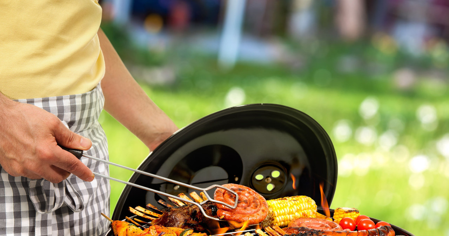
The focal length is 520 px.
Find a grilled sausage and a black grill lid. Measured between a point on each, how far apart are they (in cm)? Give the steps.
Grilled sausage: pixel (245, 205), depth ≈ 103.5 cm
Black grill lid: pixel (241, 157), depth ≈ 117.5 cm
Gap across the image ≈ 8.4 cm
Depth gap = 117.5 - 103.5 = 14.0 cm
Straight-line distance = √(gap across the image² + depth gap²) = √(8.4² + 14.0²) = 16.3 cm
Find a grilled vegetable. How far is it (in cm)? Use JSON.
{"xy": [291, 209], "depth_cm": 109.1}
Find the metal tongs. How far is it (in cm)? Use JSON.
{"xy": [210, 199], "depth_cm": 97.2}
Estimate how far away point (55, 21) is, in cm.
104.1
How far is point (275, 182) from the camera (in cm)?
119.3
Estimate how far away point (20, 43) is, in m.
1.008
